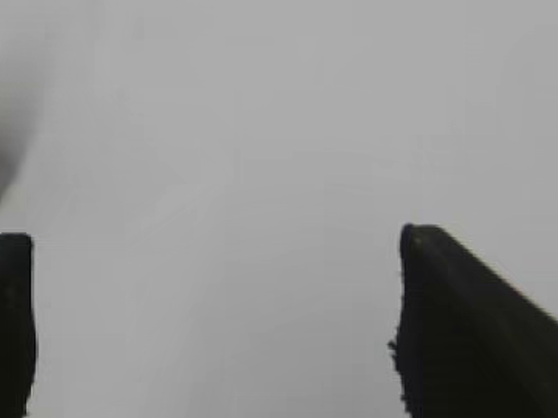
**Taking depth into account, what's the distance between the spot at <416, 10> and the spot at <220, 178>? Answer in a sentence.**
Going straight from the spot at <416, 10> to the spot at <220, 178> covers 215 millimetres.

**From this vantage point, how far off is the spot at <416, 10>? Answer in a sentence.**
The spot at <416, 10> lies at roughly 555 millimetres from the camera.

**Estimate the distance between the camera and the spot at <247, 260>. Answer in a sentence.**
The z-distance from the camera to the spot at <247, 260> is 419 millimetres.

